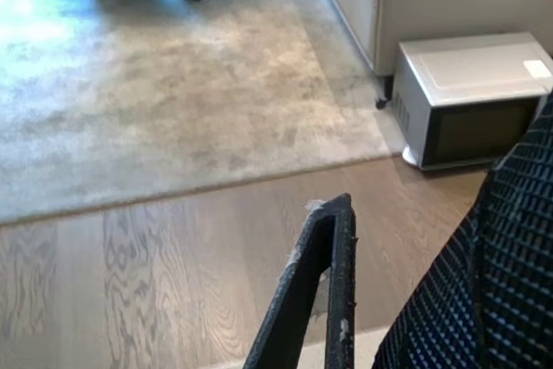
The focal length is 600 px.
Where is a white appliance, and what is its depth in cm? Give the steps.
Location: (474, 81)
Edges: (472, 36), (482, 162)
Span in the image = √((482 - 472)² + (162 - 36)²) = 126 px
True span ≈ 41.2 cm
Depth = focal length × true span / span in the image = 600 × 41.2 / 126 = 196.2 cm
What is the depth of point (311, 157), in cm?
203.6
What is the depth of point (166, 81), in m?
2.296
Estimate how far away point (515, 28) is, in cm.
202.3
